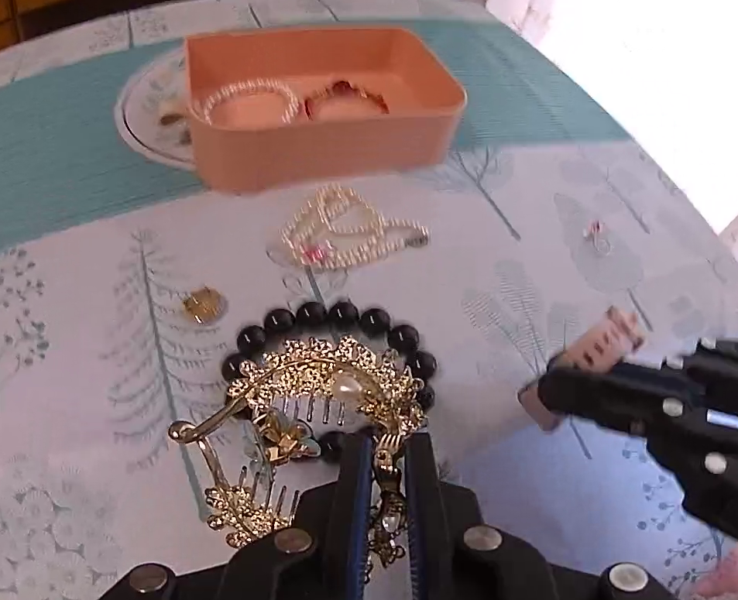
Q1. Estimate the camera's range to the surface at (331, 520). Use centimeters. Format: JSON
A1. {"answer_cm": 8.9}

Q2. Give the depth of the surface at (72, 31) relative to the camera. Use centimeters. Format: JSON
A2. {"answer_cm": 38.6}

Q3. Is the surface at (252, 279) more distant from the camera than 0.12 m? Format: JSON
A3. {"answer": true}

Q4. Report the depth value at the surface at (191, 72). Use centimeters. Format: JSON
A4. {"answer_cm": 31.1}

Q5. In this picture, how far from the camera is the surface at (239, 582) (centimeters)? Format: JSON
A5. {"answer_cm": 6.6}

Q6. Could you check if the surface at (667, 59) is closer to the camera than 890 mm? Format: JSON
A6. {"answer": true}

